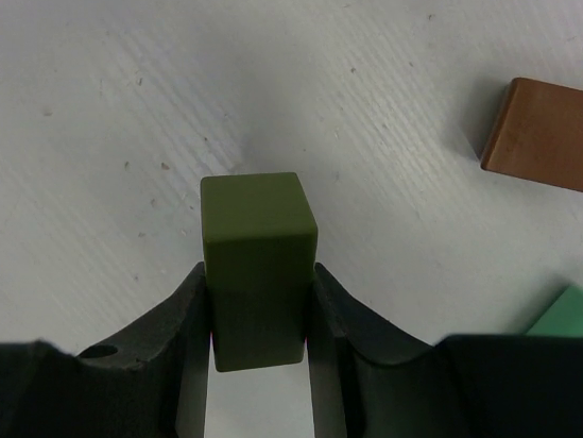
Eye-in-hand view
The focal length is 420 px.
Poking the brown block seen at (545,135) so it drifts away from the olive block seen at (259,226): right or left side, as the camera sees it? left
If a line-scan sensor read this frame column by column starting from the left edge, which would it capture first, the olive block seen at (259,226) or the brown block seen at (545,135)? the olive block
